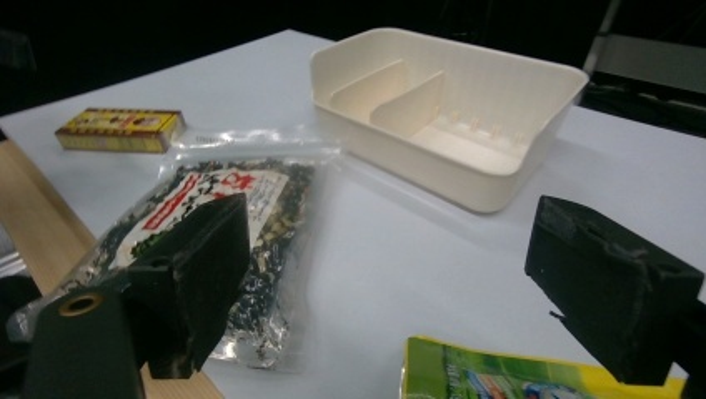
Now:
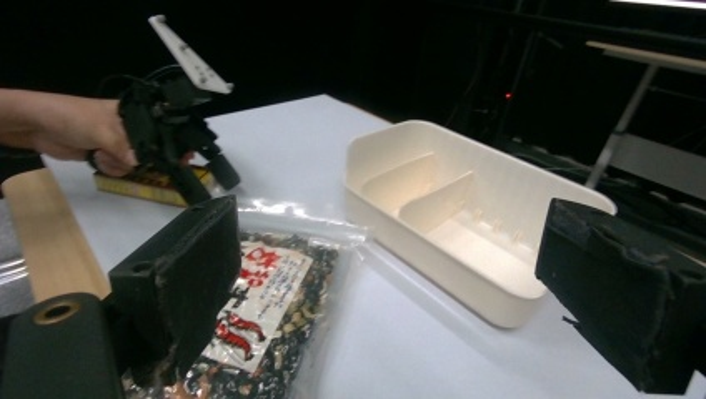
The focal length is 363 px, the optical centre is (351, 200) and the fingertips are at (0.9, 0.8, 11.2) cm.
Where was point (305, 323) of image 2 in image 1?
[286, 230]
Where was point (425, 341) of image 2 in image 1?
[409, 235]
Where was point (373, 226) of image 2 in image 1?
[346, 138]
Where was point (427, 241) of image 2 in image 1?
[402, 141]
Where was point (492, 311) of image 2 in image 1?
[474, 199]
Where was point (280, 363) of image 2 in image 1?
[264, 267]
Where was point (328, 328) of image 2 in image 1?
[310, 233]
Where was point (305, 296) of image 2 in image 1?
[284, 208]
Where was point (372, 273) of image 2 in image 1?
[350, 182]
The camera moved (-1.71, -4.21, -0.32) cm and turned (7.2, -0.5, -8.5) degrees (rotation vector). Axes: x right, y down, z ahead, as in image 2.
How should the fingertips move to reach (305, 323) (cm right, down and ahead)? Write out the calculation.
In image 1: (286, 230)
Lens distortion: small
With the camera's turn undone = (286, 230) rotated by (-7.2, 0.5, 8.5) degrees = (281, 266)
Disparity in y = 266 - 323 = -57 px
Pixels from centre = 266 - 200 = 66 px
Depth = (focal length * move down - pixels from centre * move ahead) / disparity = (363 * (-4.21) - 66 * (-0.32)) / (-57) = (-1528.23 - (-21.12)) / (-57) = -1507.11 / (-57) = 26.4 cm
Right of the camera = (x - centre x) * depth / focal length = (305 - 351) * 26.4 / 363 = -3.3 cm
Down from the camera = (y - centre y) * depth / focal length = (323 - 200) * 26.4 / 363 = 8.9 cm
From the fingertips = (right, down, depth) - fingertips = (-3.3, 8.9, 26.4) - (0.9, 0.8, 11.2) = (-4.2, 8.1, 15.2) cm
Would the fingertips close on that exact spot? no
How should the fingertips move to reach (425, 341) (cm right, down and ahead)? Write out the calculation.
In image 1: (409, 235)
Lens distortion: small
With the camera's turn undone = (409, 235) rotated by (-7.2, 0.5, 8.5) degrees = (404, 290)
Disparity in y = 290 - 341 = -51 px
Pixels from centre = 290 - 200 = 90 px
Depth = (focal length * move down - pixels from centre * move ahead) / disparity = (363 * (-4.21) - 90 * (-0.32)) / (-51) = (-1528.23 - (-28.8)) / (-51) = -1499.43 / (-51) = 29.4 cm
Right of the camera ~ 6.0 cm
Down from the camera ~ 11.6 cm
From the fingertips = (right, down, depth) - fingertips = (6.0, 11.6, 29.4) - (0.9, 0.8, 11.2) = (5.1, 10.8, 18.2) cm
Would the fingertips close on that exact spot? no
